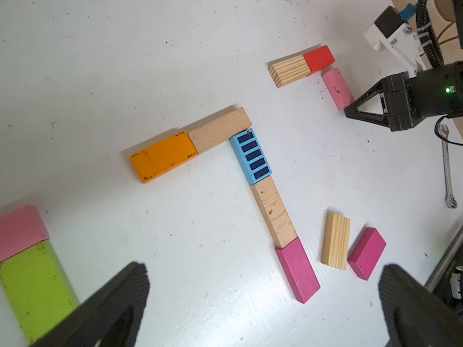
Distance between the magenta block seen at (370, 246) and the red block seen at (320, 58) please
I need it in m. About 0.267 meters, straight-line.
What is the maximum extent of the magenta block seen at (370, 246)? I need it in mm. 62 millimeters or so.
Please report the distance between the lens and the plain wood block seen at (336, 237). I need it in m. It's roughly 0.311 meters from the lens.
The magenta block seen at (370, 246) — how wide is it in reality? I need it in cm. 3.6 centimeters wide.
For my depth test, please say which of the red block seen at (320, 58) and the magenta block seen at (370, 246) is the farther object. Looks like the red block.
